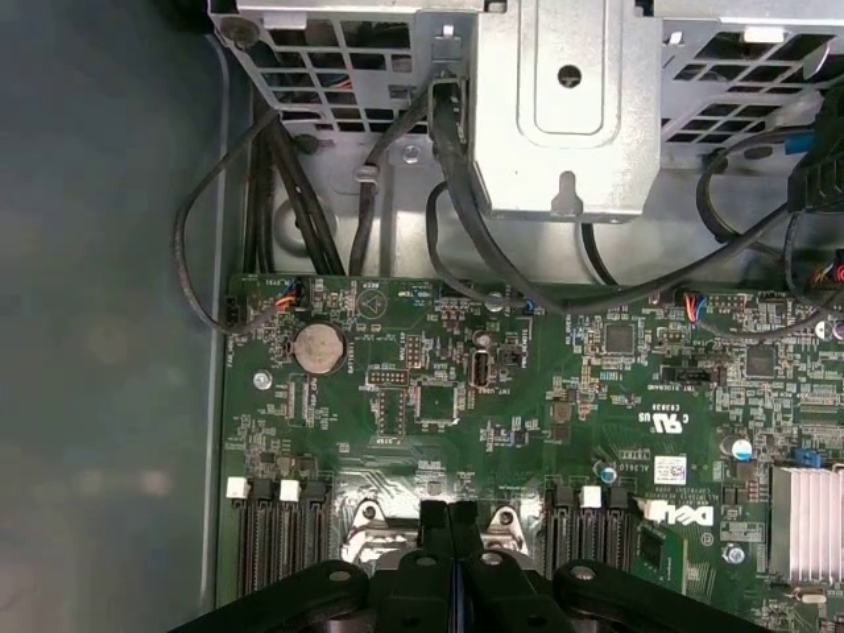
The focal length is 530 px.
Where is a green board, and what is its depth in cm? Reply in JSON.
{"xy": [397, 310], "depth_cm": 21.6}
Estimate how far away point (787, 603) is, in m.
0.21
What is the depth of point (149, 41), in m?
0.16
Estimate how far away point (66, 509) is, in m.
0.13
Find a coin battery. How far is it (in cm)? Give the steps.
Position in the image: (318, 346)
Edge pixels: (300, 327), (340, 367)
Size in pixels = √((340 - 300)² + (367 - 327)²) = 57 px
Real size ≈ 2.3 cm
Distance = focal length × real size / size in pixels = 530 × 2.3 / 57 = 21.4 cm
